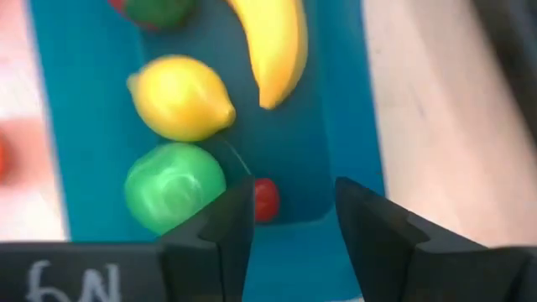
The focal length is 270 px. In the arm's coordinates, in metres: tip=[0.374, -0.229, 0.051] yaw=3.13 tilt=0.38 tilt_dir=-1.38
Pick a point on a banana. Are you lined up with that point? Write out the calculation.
Banana: at (273, 18)
Spot straight below the gripper: (292, 181)
Offset right in the picture ≈ -0.010 m
Offset up in the picture ≈ 0.082 m
Picture right, in the arm's axes = (cos(yaw), sin(yaw)) = (cos(3.13), sin(3.13)) = (-1.000, 0.012)
Picture up, in the arm's axes = (-sin(yaw), cos(yaw)) = (-0.012, -1.000)
Move = offset right × picture right + offset up × picture up = -0.010 × (-1.000, 0.012) + 0.082 × (-0.012, -1.000) = (0.009, -0.082) m
Target = tip + move = (0.374, -0.229) + (0.009, -0.082) = (0.383, -0.311) m
Distance to move = √(0.009² + (-0.082)²) = 0.082 m
Lined up (within 0.02 m)? 0.082 ≥ 0.02, so no
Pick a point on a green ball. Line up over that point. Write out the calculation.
Green ball: at (176, 180)
Spot straight below the gripper: (292, 181)
Offset right in the picture ≈ -0.055 m
Offset up in the picture ≈ 0.003 m
Picture right, in the arm's axes = (cos(yaw), sin(yaw)) = (cos(3.13), sin(3.13)) = (-1.000, 0.012)
Picture up, in the arm's axes = (-sin(yaw), cos(yaw)) = (-0.012, -1.000)
Move = offset right × picture right + offset up × picture up = -0.055 × (-1.000, 0.012) + 0.003 × (-0.012, -1.000) = (0.055, -0.004) m
Target = tip + move = (0.374, -0.229) + (0.055, -0.004) = (0.429, -0.233) m
Distance to move = √(0.055² + (-0.004)²) = 0.055 m
Lined up before moving (within 0.02 m)? 0.055 ≥ 0.02, so no
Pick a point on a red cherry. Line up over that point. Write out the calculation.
Red cherry: at (267, 195)
Spot straight below the gripper: (292, 181)
Offset right in the picture ≈ -0.015 m
Offset up in the picture ≈ -0.007 m
Picture right, in the arm's axes = (cos(yaw), sin(yaw)) = (cos(3.13), sin(3.13)) = (-1.000, 0.012)
Picture up, in the arm's axes = (-sin(yaw), cos(yaw)) = (-0.012, -1.000)
Move = offset right × picture right + offset up × picture up = -0.015 × (-1.000, 0.012) + (-0.007) × (-0.012, -1.000) = (0.015, 0.007) m
Target = tip + move = (0.374, -0.229) + (0.015, 0.007) = (0.389, -0.222) m
Distance to move = √(0.015² + 0.007²) = 0.017 m
Lined up before moving (within 0.02 m)? 0.017 < 0.02, so yes
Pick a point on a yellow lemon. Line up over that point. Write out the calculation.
Yellow lemon: at (185, 109)
Spot straight below the gripper: (292, 181)
Offset right in the picture ≈ -0.051 m
Offset up in the picture ≈ 0.037 m
Picture right, in the arm's axes = (cos(yaw), sin(yaw)) = (cos(3.13), sin(3.13)) = (-1.000, 0.012)
Picture up, in the arm's axes = (-sin(yaw), cos(yaw)) = (-0.012, -1.000)
Move = offset right × picture right + offset up × picture up = -0.051 × (-1.000, 0.012) + 0.037 × (-0.012, -1.000) = (0.051, -0.038) m
Target = tip + move = (0.374, -0.229) + (0.051, -0.038) = (0.425, -0.267) m
Distance to move = √(0.051² + (-0.038)²) = 0.064 m
Lined up before moving (within 0.02 m)? 0.064 ≥ 0.02, so no
